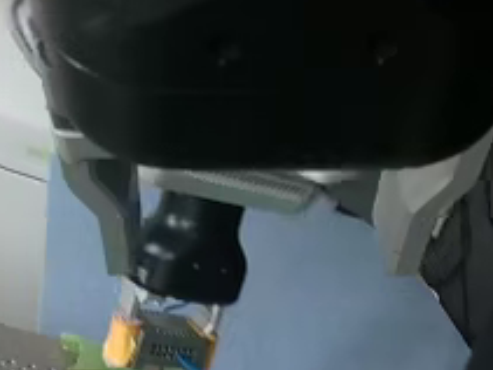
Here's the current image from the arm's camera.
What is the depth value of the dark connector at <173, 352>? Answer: 40.8 centimeters
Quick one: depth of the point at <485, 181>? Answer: 119.7 centimeters
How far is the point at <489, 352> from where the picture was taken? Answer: 84.7 centimeters
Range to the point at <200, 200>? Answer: 39.5 centimeters
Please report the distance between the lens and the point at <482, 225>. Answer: 116.9 centimeters
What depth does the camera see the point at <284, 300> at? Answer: 101.8 centimeters
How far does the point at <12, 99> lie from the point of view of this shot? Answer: 137.3 centimeters
